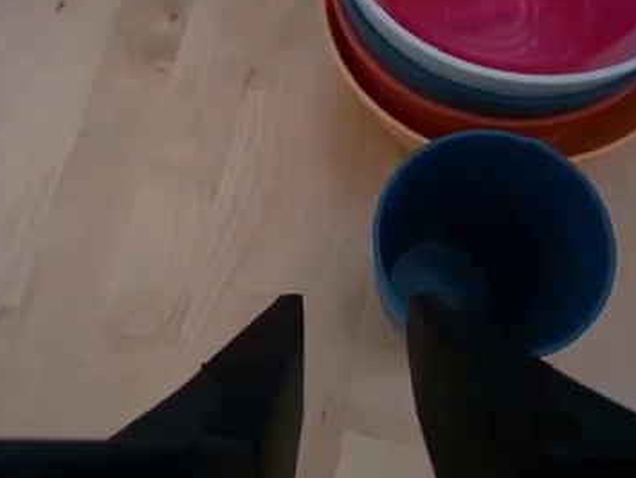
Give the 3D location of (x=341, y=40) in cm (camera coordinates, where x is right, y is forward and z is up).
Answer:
(1.0, 25.6, 8.8)

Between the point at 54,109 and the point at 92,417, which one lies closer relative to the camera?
the point at 92,417

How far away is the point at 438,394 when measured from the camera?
88mm

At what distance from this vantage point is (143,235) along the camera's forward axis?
30.0 centimetres

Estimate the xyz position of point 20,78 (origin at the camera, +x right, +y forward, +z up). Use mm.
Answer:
(-172, 326, 92)

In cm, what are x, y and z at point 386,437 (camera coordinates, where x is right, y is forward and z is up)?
(3.1, 27.2, -9.1)

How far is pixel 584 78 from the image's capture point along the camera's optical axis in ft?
0.657

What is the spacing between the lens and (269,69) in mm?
326

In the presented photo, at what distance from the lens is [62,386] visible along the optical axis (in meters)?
0.280

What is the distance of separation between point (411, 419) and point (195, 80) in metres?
0.212

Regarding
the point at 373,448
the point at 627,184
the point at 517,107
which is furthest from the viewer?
the point at 627,184

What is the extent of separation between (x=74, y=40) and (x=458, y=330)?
32.1 cm

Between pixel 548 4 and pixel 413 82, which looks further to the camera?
pixel 548 4

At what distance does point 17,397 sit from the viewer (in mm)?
278

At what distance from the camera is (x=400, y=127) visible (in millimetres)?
234

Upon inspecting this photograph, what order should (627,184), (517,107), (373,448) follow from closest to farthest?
(517,107) → (373,448) → (627,184)

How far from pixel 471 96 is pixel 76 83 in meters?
0.226

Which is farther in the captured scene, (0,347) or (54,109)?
(54,109)

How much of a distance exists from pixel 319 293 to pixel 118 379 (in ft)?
0.349

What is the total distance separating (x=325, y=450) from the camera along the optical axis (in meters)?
0.271

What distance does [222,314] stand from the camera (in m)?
0.288

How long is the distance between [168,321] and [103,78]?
0.146 metres

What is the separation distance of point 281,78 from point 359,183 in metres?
0.076
